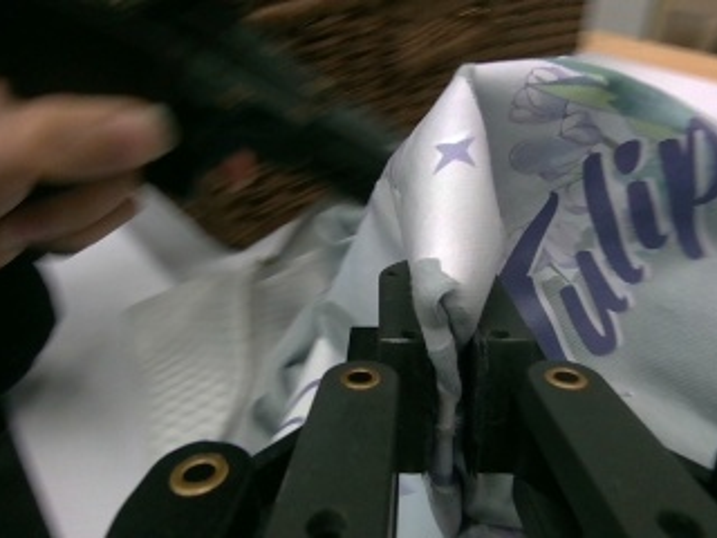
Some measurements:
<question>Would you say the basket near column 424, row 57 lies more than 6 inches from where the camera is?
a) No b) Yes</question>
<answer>b</answer>
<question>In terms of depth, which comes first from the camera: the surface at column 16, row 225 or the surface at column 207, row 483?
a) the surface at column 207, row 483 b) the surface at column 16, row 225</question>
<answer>a</answer>
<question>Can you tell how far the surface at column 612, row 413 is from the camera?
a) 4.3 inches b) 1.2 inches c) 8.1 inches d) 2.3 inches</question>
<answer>d</answer>
